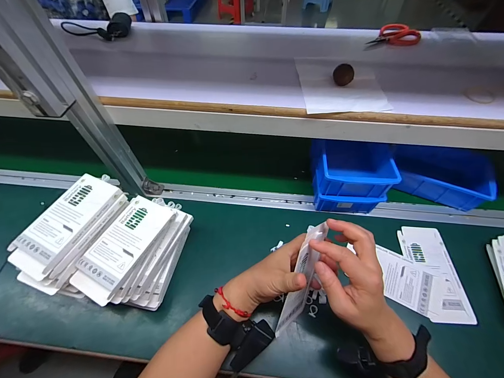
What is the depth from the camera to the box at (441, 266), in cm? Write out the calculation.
Edge pixels: (414, 227), (455, 324)
Actual size across the view ≈ 19.8 cm
Size in pixels = √((455 − 414)² + (324 − 227)²) = 105 px
Focal length ≈ 240 px
Distance from the camera = focal length × actual size ÷ size in pixels = 240 × 19.8 ÷ 105 = 45.3 cm
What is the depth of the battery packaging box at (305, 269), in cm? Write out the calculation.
Edge pixels: (312, 226), (277, 337)
Actual size across the view ≈ 16.5 cm
Size in pixels = √((312 − 277)² + (337 − 226)²) = 116 px
Distance from the camera = focal length × actual size ÷ size in pixels = 240 × 16.5 ÷ 116 = 34.1 cm
